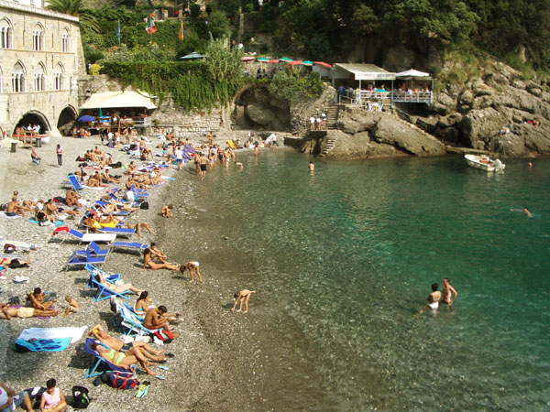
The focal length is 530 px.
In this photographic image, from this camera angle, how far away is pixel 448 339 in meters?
12.3

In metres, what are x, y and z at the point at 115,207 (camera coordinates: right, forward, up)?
(-6.11, 20.47, -0.05)

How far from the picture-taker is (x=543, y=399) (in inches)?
404

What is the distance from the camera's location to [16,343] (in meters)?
10.4

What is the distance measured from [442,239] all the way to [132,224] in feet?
36.8

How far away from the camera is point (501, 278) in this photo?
1577 cm

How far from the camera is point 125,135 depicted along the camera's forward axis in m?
36.1

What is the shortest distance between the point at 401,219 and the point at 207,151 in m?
16.7

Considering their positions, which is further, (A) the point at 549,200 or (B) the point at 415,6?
(B) the point at 415,6

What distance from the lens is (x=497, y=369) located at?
11.2 m

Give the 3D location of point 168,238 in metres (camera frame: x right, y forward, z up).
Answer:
(-3.78, 18.86, -1.15)

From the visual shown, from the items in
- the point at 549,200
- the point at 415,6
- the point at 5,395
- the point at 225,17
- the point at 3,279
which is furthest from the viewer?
the point at 225,17

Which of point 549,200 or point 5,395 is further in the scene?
point 549,200

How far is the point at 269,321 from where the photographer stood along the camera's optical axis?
13.1 meters

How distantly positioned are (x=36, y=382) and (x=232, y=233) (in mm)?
10680

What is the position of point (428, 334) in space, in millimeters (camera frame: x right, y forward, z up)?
(3609, 12523, -3027)

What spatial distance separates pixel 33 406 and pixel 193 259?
8.54 meters

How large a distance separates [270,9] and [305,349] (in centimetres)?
4070

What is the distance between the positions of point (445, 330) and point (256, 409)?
537cm

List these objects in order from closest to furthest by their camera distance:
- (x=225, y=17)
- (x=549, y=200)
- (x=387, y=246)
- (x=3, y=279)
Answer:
(x=3, y=279), (x=387, y=246), (x=549, y=200), (x=225, y=17)

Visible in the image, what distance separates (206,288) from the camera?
48.6 ft

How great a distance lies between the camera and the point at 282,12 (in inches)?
1784

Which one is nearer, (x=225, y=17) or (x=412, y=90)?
(x=412, y=90)
